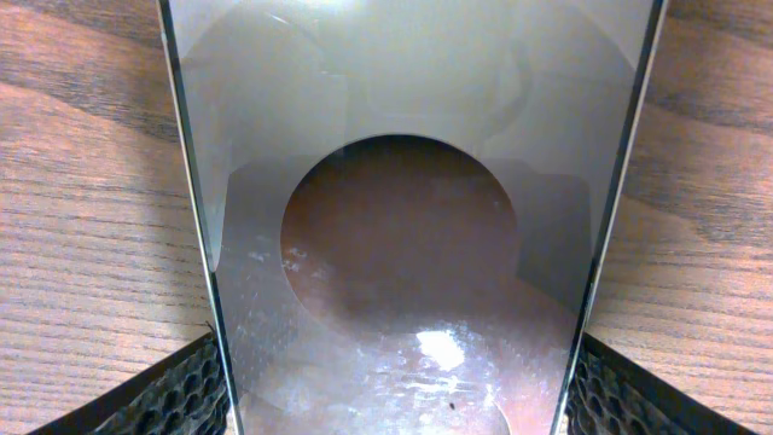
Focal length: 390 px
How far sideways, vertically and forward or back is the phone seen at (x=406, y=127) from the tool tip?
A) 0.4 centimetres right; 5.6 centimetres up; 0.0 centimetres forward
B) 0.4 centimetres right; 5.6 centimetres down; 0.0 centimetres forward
A) 0.4 centimetres right; 5.6 centimetres up; 0.0 centimetres forward
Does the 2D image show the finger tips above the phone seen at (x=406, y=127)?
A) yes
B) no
B) no
